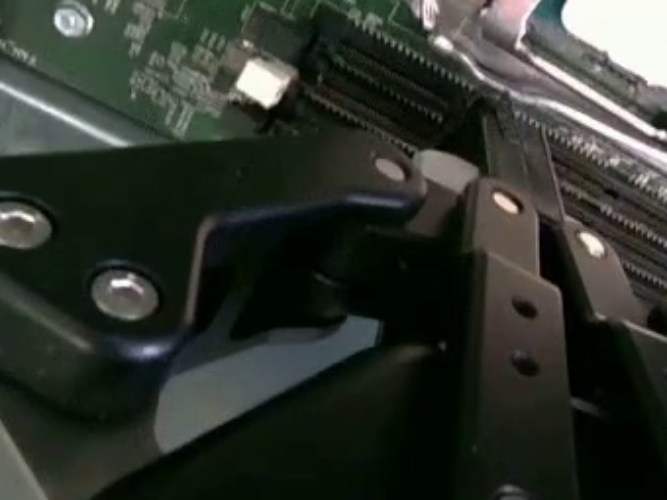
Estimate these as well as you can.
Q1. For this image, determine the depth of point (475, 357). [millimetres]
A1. 82 mm.

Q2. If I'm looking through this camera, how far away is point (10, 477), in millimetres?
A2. 74 mm.

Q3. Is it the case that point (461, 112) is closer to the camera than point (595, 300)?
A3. No.

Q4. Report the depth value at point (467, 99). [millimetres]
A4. 162 mm.

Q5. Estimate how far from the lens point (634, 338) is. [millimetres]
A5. 97 mm.

